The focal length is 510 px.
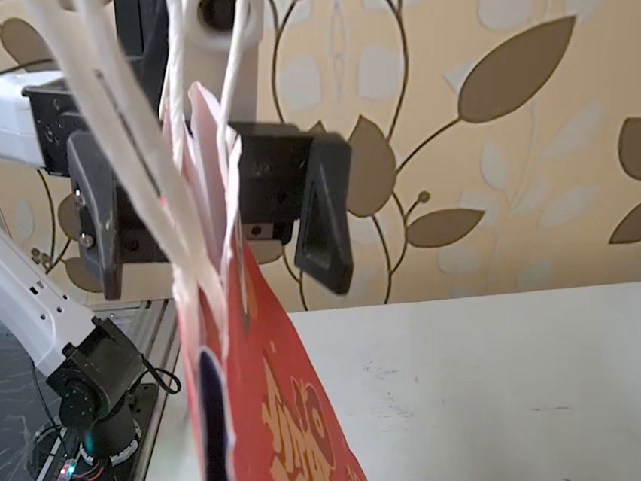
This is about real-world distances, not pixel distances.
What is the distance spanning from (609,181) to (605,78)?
0.132m

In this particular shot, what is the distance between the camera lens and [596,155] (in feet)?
2.545

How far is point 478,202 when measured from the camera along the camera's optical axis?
796 millimetres

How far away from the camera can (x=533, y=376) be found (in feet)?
2.049

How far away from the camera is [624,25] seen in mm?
715

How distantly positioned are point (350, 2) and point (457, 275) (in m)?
0.401

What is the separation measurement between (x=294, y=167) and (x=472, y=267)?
63.3 cm

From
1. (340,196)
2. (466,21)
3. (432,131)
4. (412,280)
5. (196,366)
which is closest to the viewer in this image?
(196,366)

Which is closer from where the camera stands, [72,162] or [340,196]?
[340,196]

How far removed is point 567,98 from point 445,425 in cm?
43.0

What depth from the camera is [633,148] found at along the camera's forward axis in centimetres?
77.5

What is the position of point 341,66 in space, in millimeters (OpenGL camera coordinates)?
(19, 205, -710)

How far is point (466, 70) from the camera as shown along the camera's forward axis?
72.3 centimetres

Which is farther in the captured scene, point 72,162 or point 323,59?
point 323,59

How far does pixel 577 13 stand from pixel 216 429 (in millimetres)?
749

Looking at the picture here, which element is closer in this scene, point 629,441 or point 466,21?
point 629,441

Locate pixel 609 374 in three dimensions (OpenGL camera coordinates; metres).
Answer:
(0.317, -0.146, -0.623)

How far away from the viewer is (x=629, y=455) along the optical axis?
52.3 cm

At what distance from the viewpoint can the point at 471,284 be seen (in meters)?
0.850

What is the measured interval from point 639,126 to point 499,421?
0.426m

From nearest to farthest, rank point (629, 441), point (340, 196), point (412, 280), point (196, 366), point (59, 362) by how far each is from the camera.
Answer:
point (196, 366), point (340, 196), point (59, 362), point (629, 441), point (412, 280)

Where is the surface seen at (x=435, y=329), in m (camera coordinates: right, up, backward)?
(0.149, -0.116, -0.711)

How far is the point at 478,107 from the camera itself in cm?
74.2
